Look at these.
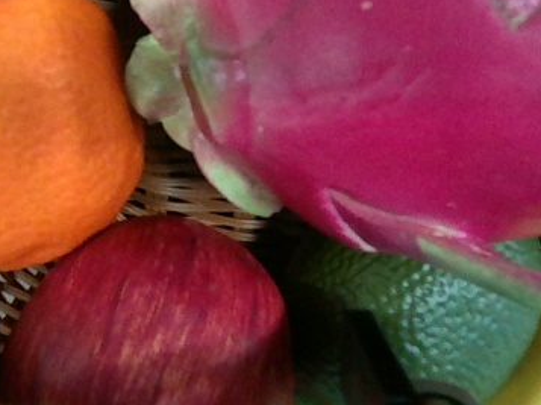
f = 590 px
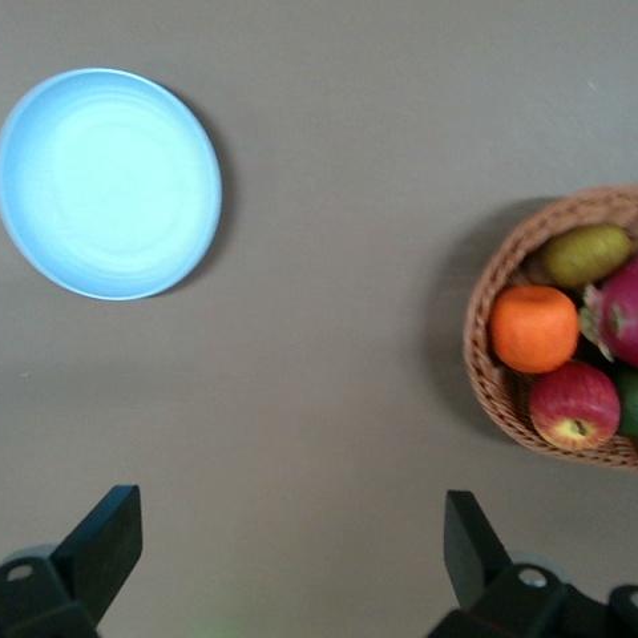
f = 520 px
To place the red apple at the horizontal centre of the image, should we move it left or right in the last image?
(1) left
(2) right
1
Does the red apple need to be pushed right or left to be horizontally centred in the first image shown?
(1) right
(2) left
1
